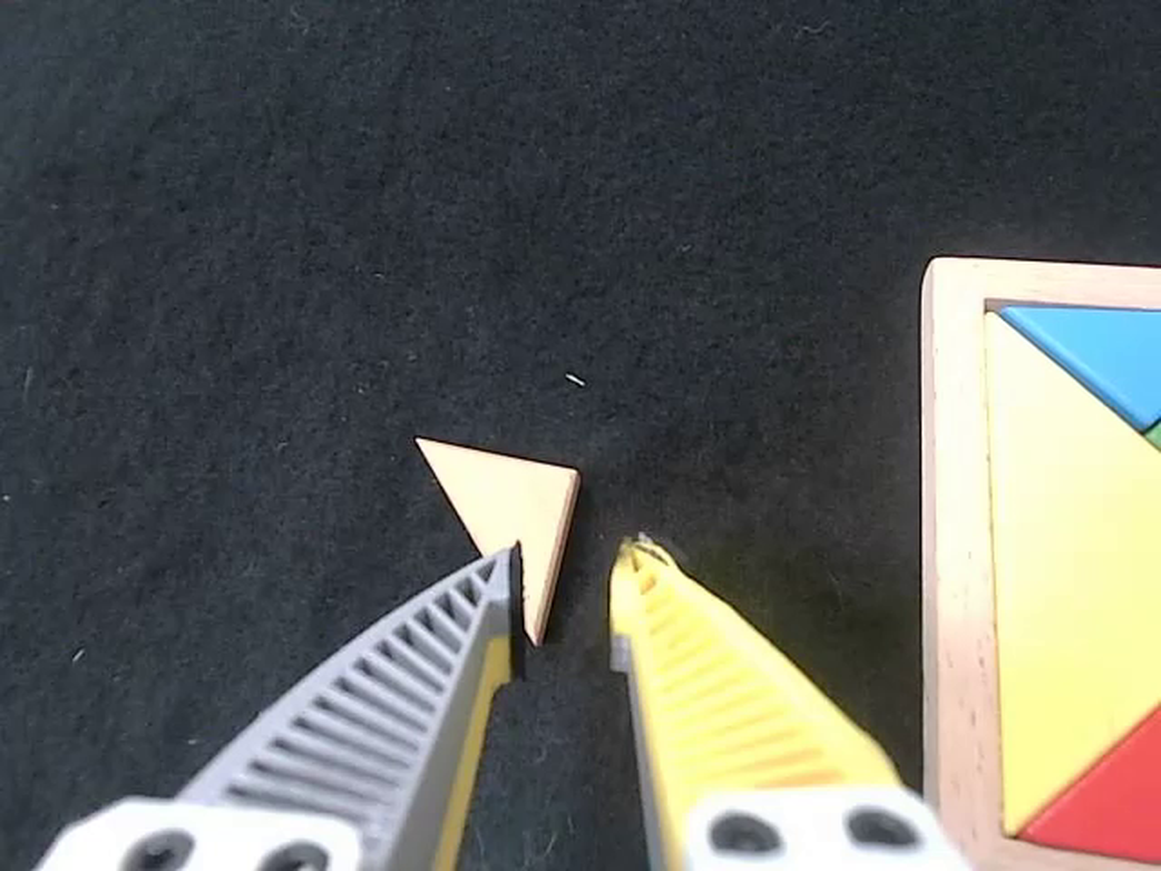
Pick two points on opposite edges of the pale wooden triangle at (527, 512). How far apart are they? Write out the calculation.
Real size ≈ 2.4 cm
Opposite edges: (474, 543), (580, 482)
Size in pixels = √((580 − 474)² + (543 − 482)²) = 122 px
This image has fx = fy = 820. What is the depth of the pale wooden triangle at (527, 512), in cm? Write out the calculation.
Depth = focal length × real size / size in pixels = 820 × 2.4 / 122 = 16.1 cm
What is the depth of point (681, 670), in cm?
10.3
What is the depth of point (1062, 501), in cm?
15.1
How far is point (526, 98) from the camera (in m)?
0.21
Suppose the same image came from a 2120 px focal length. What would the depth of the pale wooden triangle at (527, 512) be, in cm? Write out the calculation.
Depth = focal length × real size / size in pixels = 2120 × 2.4 / 122 = 41.7 cm
